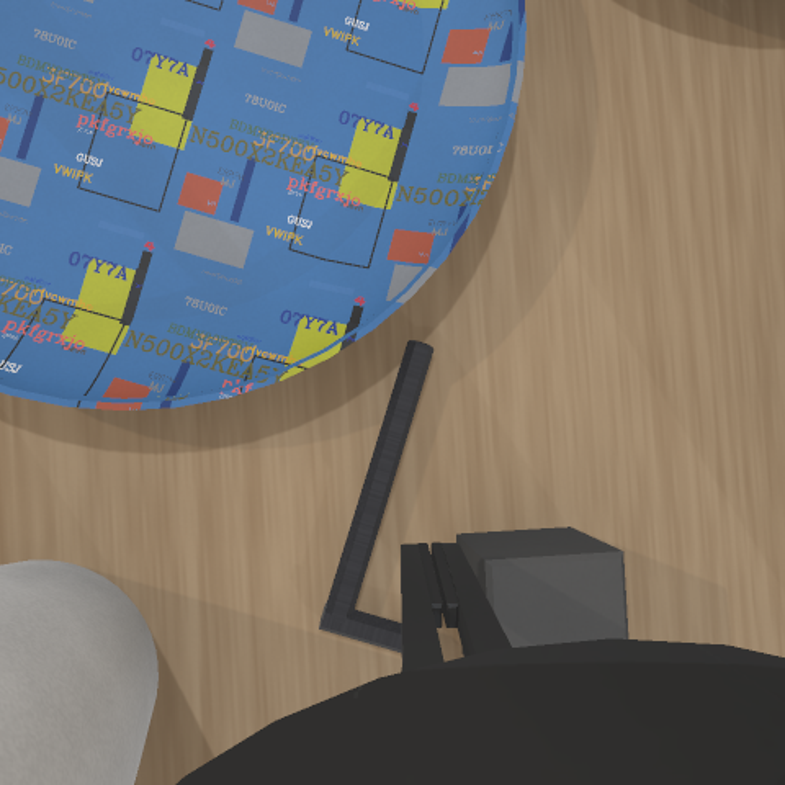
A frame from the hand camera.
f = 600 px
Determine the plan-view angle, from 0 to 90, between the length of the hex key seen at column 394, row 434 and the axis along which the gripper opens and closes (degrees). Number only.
72
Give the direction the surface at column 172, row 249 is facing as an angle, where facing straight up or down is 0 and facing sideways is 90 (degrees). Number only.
0
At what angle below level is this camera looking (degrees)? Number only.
83
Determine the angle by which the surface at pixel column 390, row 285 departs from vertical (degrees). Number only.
52
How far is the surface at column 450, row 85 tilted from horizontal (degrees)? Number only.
26
